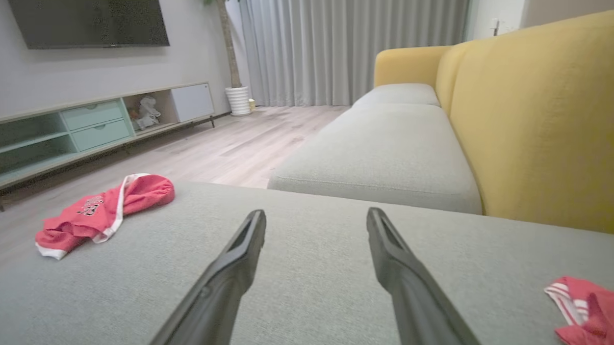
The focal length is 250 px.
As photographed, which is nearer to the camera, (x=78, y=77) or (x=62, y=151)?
(x=62, y=151)

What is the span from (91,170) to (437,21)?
3.914 meters

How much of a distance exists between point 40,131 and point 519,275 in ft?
8.446

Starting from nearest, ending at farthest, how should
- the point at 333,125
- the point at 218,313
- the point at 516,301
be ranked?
1. the point at 218,313
2. the point at 516,301
3. the point at 333,125

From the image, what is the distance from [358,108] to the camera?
146.2 cm

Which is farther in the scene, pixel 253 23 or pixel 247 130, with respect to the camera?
pixel 253 23

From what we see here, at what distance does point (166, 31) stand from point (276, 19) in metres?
1.599

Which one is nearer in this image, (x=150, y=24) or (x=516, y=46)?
(x=516, y=46)

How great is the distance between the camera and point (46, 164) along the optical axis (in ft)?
5.399

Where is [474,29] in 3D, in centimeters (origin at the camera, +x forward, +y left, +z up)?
(250.3, -164.5, 140.4)

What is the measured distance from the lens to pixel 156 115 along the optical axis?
2584mm

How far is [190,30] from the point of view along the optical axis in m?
3.131

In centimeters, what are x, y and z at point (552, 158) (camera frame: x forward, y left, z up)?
(42.0, -43.1, 2.6)

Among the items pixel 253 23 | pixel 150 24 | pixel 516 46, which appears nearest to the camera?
pixel 516 46

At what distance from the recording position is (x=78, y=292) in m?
0.314

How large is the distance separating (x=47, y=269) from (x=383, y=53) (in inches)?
117.93

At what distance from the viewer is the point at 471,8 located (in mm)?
2704

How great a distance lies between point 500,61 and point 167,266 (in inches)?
35.77

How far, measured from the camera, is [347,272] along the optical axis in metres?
0.293

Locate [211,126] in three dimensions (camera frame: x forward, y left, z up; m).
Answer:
(3.182, 1.177, 0.566)

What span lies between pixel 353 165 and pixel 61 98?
98.79 inches

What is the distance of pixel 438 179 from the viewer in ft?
1.973

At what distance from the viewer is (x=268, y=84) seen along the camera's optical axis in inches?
165.88
